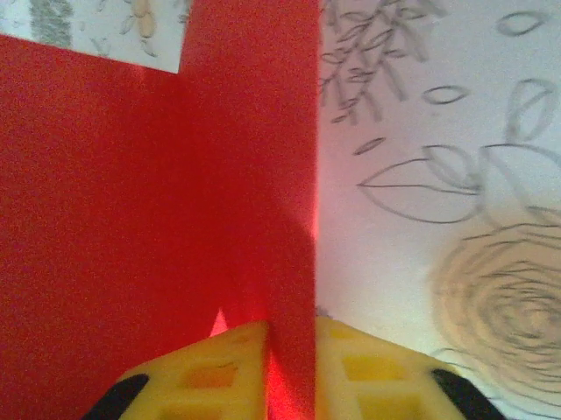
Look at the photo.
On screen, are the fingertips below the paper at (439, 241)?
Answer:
yes
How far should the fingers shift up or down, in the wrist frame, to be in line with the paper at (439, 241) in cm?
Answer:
3.3 cm up
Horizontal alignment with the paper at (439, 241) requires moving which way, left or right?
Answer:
right
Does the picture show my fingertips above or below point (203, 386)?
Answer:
above
